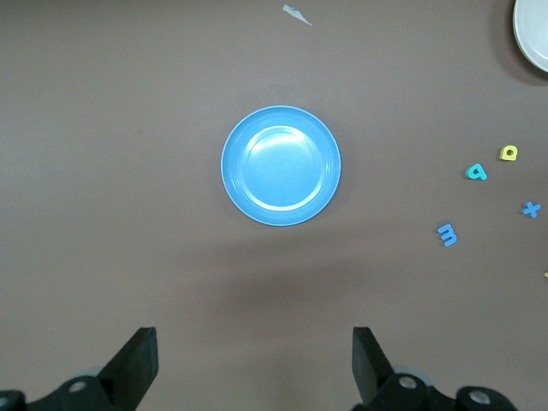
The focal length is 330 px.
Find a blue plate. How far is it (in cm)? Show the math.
Position in the image: (280, 160)
Endpoints: (280, 105), (280, 225)
Size in pixels = 225 - 105 = 120 px
Physical size ~ 19.7 cm
Distance from the camera = focal length * physical size / size in pixels = 330 * 19.7 / 120 = 54.2 cm
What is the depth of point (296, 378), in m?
0.62
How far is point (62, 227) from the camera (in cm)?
59.2
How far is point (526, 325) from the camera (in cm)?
60.2
